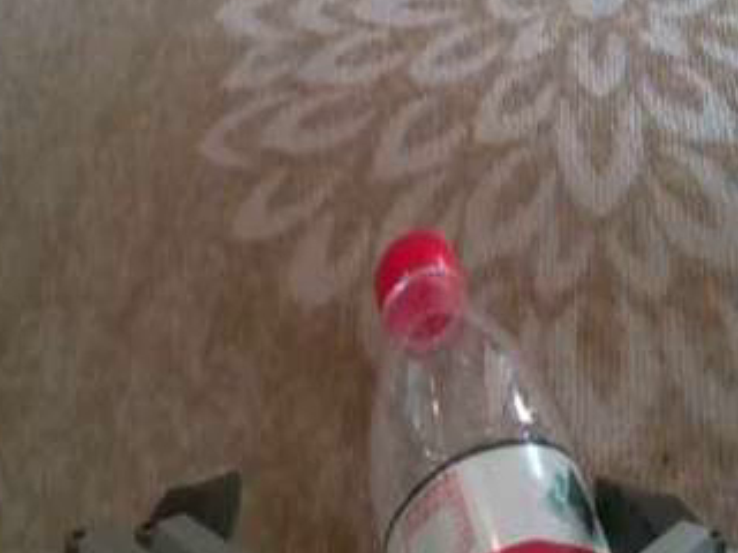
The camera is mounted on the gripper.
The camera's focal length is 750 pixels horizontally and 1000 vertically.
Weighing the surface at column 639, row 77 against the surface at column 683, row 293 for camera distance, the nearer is the surface at column 683, row 293.
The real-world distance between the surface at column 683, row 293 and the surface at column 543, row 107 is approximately 10.8 cm.
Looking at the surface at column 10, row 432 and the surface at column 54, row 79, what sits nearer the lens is the surface at column 10, row 432.
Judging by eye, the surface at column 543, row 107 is 37.2 cm from the camera.
